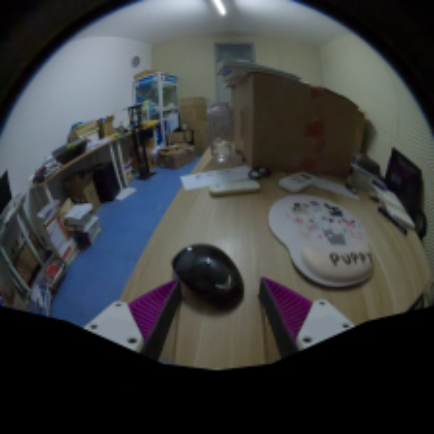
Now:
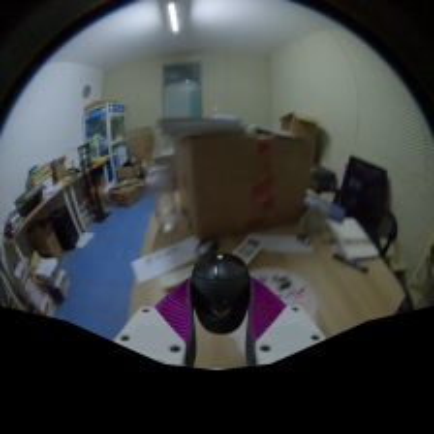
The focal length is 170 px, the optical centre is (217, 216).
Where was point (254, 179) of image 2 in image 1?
[308, 118]
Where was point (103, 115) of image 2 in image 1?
[155, 82]
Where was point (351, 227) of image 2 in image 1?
[392, 197]
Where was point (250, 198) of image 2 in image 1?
[305, 135]
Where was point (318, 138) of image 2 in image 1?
[366, 129]
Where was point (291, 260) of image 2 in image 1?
[341, 199]
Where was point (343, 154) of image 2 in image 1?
[387, 148]
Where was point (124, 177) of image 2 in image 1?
[174, 141]
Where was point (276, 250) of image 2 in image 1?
[326, 189]
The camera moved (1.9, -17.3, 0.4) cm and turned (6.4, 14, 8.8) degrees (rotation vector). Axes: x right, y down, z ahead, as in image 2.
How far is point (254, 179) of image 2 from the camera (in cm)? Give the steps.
Match in image 1: (308, 118)
Lens distortion: too large to triangulate
Depth ≈ 47.0 cm
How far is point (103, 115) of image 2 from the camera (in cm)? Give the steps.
Match in image 1: (155, 82)
Lens distortion: too large to triangulate
Depth ≈ 212.2 cm
